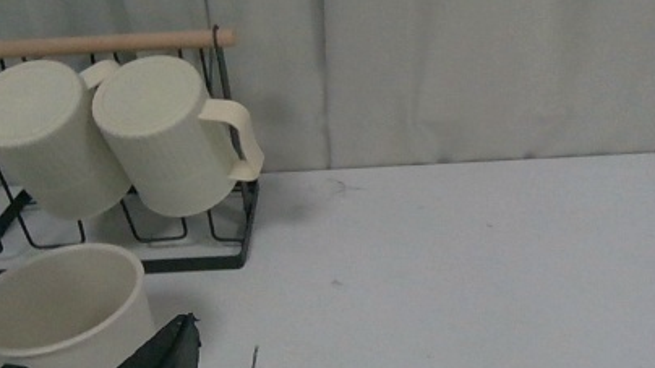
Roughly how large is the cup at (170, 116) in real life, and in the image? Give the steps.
True size ≈ 11.8 cm
Endpoints: (136, 60), (221, 199)
Apparent size = √((221 − 136)² + (199 − 60)²) = 163 px
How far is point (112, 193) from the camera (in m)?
0.483
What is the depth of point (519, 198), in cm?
60.3
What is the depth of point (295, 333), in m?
0.460
